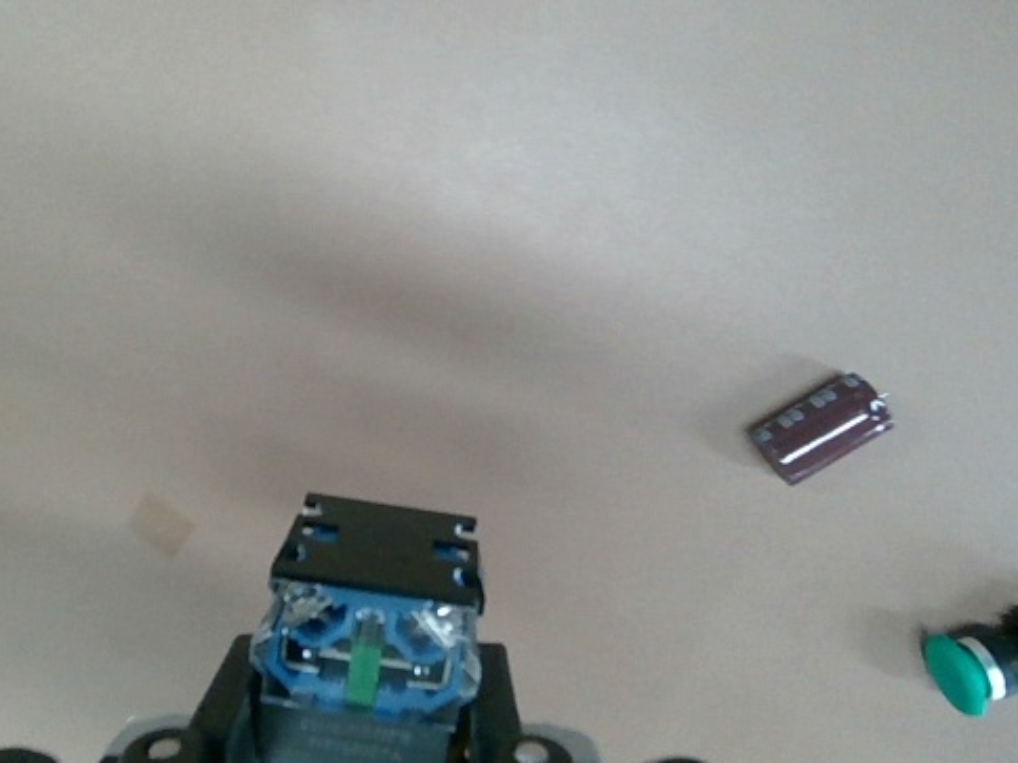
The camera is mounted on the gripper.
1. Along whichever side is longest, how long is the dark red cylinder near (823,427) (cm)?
5.6
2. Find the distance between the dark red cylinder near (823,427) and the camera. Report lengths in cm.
35.4
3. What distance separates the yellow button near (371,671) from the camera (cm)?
12.9
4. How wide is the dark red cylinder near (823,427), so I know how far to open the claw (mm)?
33
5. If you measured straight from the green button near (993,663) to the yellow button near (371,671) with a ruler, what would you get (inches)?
14.7
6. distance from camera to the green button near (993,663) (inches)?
14.6
